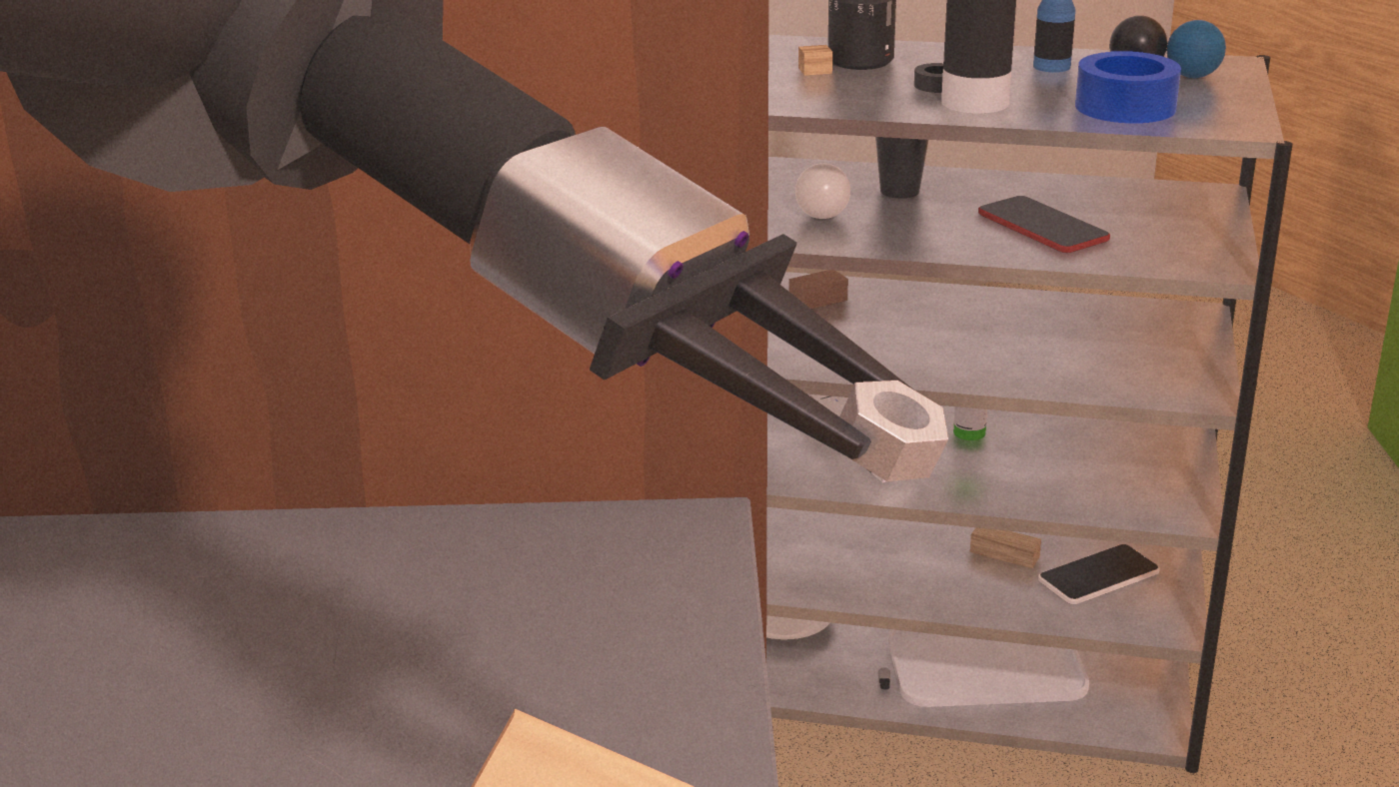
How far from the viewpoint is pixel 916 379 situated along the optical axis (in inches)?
82.07

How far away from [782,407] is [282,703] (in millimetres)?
474

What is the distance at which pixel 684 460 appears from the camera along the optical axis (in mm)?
1002

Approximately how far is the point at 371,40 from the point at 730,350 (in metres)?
0.147

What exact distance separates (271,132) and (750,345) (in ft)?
1.563

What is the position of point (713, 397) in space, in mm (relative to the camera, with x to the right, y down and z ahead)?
(8, 3, 983)

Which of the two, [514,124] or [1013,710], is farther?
[1013,710]

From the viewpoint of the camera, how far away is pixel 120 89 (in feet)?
1.687

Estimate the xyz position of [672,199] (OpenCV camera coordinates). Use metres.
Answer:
(-0.008, -0.055, 0.492)

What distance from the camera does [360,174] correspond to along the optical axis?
91.6cm

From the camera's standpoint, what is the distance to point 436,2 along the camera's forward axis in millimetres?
553

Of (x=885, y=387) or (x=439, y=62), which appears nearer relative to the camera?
(x=885, y=387)

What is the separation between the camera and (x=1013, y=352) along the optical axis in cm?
214.5

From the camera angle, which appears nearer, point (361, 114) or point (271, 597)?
point (361, 114)

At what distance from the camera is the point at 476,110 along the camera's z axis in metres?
0.498

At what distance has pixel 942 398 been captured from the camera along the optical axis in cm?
205.7

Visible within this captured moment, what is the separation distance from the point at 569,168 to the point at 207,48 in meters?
0.114
